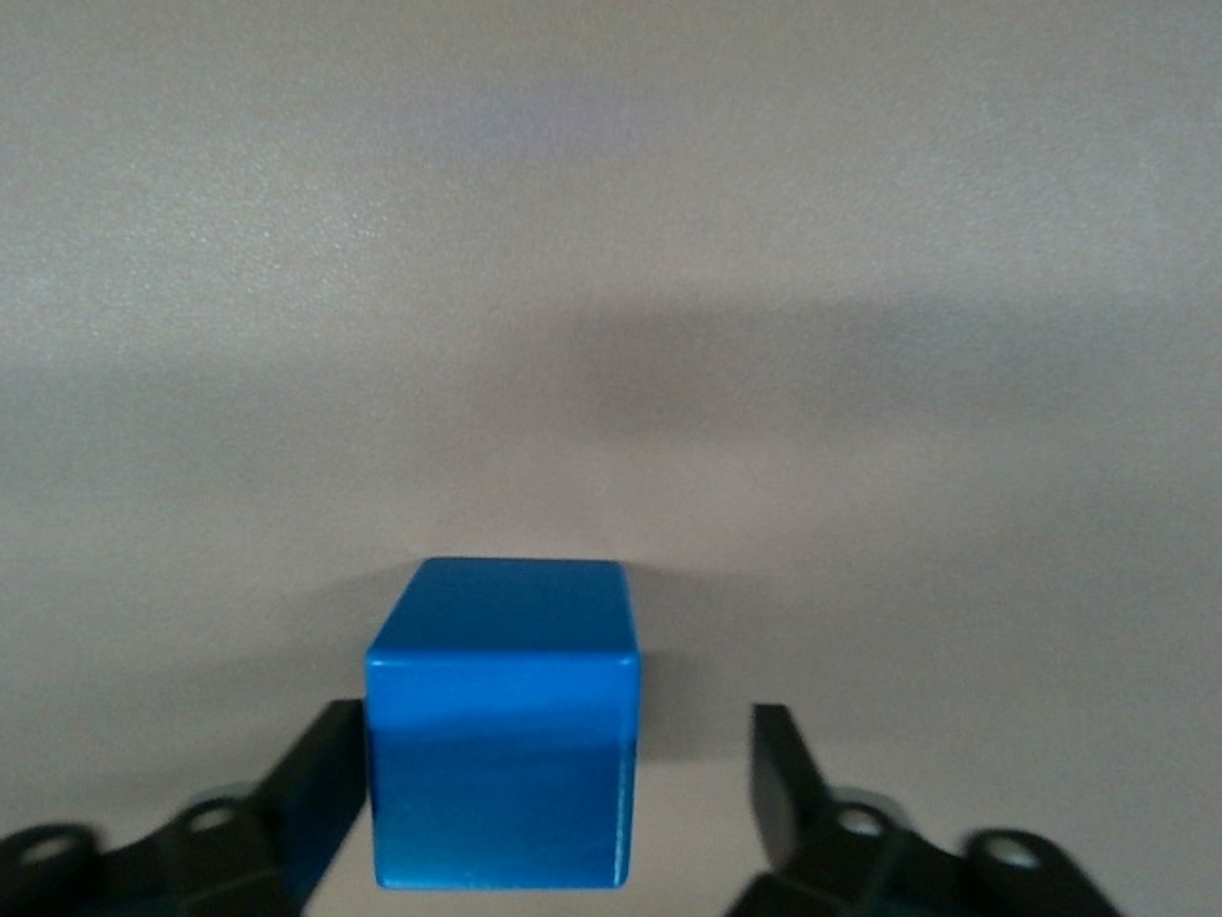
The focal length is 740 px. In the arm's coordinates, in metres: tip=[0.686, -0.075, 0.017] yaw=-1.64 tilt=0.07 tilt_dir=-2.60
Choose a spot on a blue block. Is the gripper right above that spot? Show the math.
Blue block: at (501, 747)
Spot straight below the gripper: (567, 730)
Error right in the image ≈ -0.011 m
Error up in the image ≈ 0.013 m (measured in the arm's xy plane; from this camera angle, the point appears below the landing spot)
Image right, in the arm's axes = (cos(yaw), sin(yaw)) = (cos(-1.64), sin(-1.64)) = (-0.069, -0.998)
Image up, in the arm's axes = (-sin(yaw), cos(yaw)) = (0.998, -0.069)
Move = error right · image right + error up · image up = -0.011 · (-0.069, -0.998) + 0.013 · (0.998, -0.069) = (0.014, 0.010) m
New position = tip + move = (0.686, -0.075) + (0.014, 0.010) = (0.700, -0.065) m
Length of the move = √(0.014² + 0.010²) = 0.017 m
Lined up (within 0.02 m)? 0.017 < 0.02, so yes
